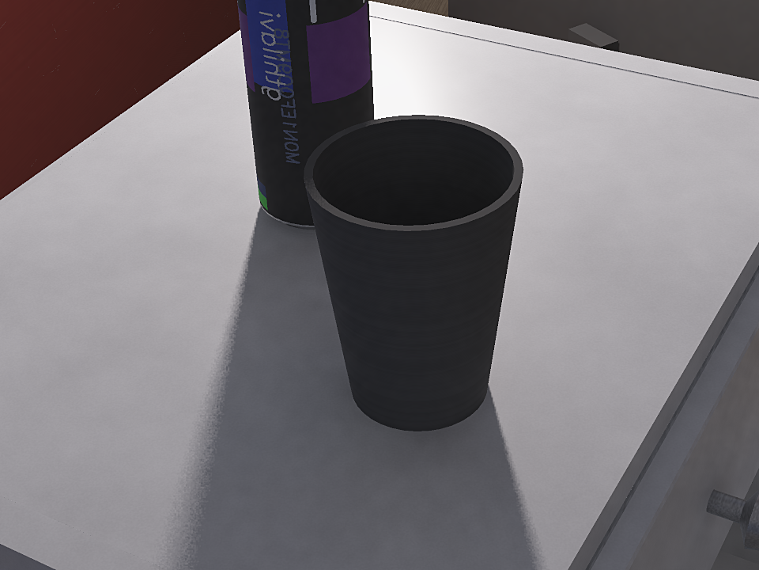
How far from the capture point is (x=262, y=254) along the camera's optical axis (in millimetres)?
565

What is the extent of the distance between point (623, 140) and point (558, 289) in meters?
0.123

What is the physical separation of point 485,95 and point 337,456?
26.6cm

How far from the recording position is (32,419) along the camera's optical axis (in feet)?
1.596

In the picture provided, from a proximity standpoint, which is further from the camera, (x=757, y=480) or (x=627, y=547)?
(x=757, y=480)

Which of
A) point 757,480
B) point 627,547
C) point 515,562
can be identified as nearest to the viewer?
point 515,562

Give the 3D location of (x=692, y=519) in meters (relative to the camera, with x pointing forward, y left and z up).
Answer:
(0.527, -0.124, -0.093)

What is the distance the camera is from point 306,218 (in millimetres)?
571

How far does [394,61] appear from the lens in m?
0.703

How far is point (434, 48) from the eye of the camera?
0.713 meters

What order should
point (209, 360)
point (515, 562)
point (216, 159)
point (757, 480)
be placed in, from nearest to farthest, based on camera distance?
point (515, 562) → point (209, 360) → point (216, 159) → point (757, 480)

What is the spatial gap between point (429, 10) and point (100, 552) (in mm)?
3978

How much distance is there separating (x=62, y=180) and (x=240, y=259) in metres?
0.113

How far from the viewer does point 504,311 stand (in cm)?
52.7

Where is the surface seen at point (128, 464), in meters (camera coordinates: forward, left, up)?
(0.466, 0.088, -0.063)

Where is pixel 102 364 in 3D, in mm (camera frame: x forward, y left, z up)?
(511, 106, -31)

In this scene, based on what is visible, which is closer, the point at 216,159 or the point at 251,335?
the point at 251,335

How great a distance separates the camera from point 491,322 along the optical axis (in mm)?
455

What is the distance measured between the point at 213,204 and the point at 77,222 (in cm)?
6.1

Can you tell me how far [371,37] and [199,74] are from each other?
0.097 metres

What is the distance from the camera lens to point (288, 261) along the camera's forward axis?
0.560 meters

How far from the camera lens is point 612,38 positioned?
145.7 centimetres

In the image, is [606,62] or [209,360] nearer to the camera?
[209,360]
